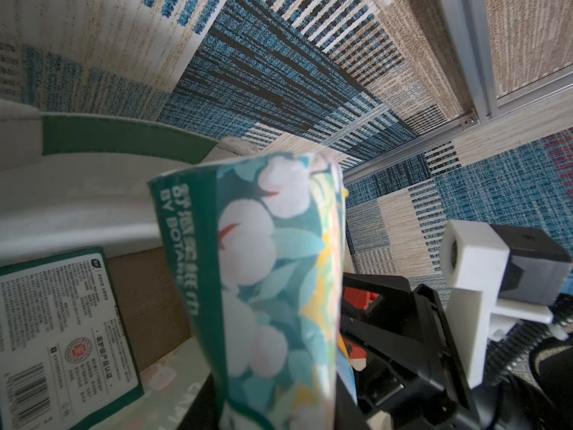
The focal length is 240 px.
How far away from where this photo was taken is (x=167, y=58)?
25.7cm

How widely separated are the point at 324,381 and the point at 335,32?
32.9 cm

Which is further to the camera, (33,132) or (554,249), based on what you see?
(554,249)

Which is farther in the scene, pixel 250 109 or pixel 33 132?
pixel 250 109

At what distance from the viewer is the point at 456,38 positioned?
0.948 ft

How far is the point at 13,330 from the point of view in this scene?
169 millimetres

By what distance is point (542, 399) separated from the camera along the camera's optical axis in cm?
17.5

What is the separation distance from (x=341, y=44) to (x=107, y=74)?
278 mm

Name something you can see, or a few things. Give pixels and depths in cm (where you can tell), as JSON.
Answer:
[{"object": "white cartoon-print tissue pack", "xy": [271, 278]}, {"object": "green-white pack", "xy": [55, 335], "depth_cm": 18.4}]

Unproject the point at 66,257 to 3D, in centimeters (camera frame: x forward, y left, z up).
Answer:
(19.9, 18.9, -3.4)

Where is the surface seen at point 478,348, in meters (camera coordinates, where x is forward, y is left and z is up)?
(0.153, -0.116, -0.076)

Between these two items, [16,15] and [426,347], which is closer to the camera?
[426,347]

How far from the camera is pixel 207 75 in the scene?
0.964 feet

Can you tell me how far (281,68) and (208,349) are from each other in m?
0.332

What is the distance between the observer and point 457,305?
0.171 m

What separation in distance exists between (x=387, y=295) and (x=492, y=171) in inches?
20.44

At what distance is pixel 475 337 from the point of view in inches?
6.00

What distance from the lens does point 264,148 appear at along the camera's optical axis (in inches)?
20.88
